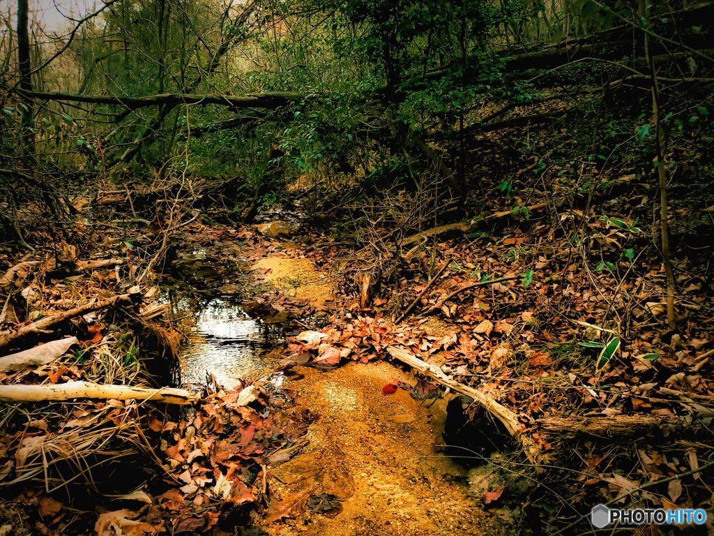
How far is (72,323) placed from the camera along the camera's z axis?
3230 millimetres

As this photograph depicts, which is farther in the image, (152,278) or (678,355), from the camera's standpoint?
(152,278)

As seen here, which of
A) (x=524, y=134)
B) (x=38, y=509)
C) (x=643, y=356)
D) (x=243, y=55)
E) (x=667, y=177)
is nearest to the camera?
(x=38, y=509)

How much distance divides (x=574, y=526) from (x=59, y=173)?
21.9ft

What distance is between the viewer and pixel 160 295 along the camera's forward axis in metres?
5.21

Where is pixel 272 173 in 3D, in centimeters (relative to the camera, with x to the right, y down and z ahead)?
(-186, -209, 827)

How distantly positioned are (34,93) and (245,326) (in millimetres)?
4243

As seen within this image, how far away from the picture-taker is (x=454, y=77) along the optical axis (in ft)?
18.9

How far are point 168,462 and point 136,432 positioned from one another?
1.05ft

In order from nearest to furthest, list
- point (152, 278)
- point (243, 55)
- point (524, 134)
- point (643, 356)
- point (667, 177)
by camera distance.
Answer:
point (643, 356) < point (667, 177) < point (152, 278) < point (524, 134) < point (243, 55)

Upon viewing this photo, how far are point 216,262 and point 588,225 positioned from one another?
244 inches

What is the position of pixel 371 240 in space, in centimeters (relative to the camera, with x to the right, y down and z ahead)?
(23, -43, 577)

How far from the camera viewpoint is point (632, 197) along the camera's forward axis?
464 centimetres

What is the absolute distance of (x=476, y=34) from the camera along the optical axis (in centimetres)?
578

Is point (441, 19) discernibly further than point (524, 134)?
No

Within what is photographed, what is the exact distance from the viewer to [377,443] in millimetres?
3002

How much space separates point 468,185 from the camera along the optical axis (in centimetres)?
654

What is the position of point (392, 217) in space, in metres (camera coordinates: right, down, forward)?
(0.63, -0.89, 6.61)

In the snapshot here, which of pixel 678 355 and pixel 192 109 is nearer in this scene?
pixel 678 355

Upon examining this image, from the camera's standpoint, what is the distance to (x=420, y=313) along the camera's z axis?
15.3 ft

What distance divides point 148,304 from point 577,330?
4.27 m

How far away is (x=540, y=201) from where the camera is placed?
551cm

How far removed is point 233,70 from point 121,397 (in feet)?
32.5
